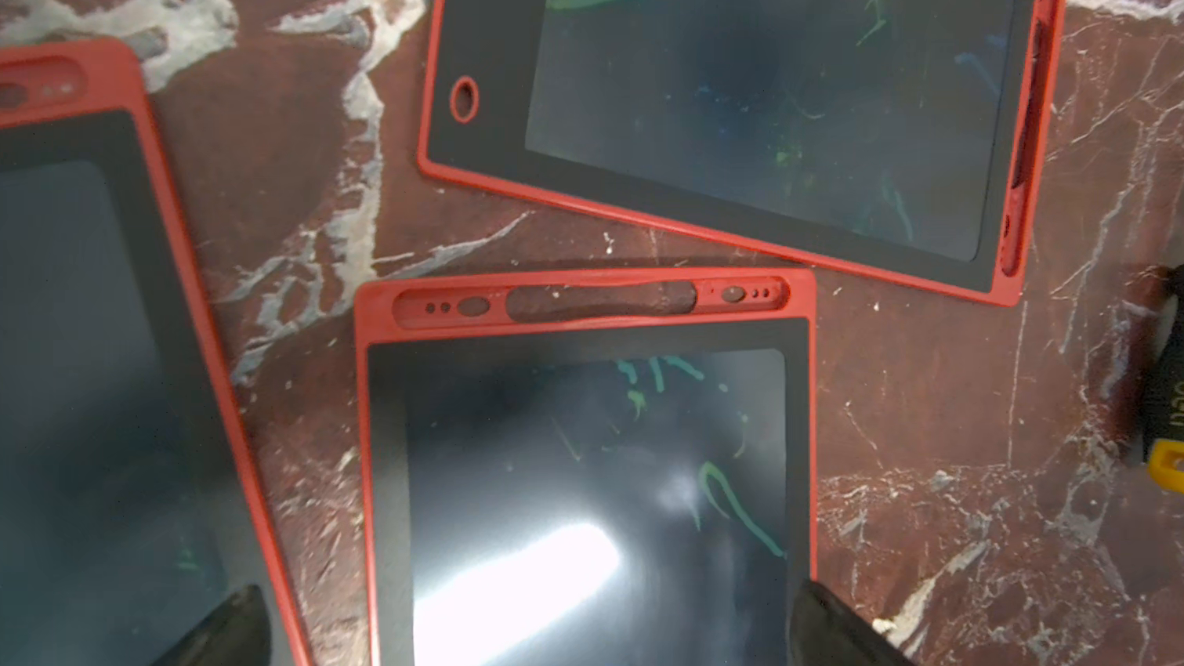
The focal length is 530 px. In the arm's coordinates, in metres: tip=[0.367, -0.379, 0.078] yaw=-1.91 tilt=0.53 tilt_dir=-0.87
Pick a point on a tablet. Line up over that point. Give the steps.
Tablet: pixel (746, 36)
Going straight down, the gripper lands at: (472, 496)
Gap right in the image ≈ 0.085 m
Gap up in the image ≈ 0.129 m
Image right, in the arm's axes = (cos(yaw), sin(yaw)) = (cos(-1.91), sin(-1.91)) = (-0.333, -0.943)
Image up, in the arm's axes = (-sin(yaw), cos(yaw)) = (0.943, -0.333)
Move = gap right × image right + gap up × image up = 0.085 × (-0.333, -0.943) + 0.129 × (0.943, -0.333) = (0.093, -0.123) m
Goal = tip + move = (0.367, -0.379) + (0.093, -0.123) = (0.460, -0.502) m
Distance to move = √(0.093² + (-0.123)²) = 0.154 m
Lined up before the move (within 0.02 m)? 0.154 ≥ 0.02, so no
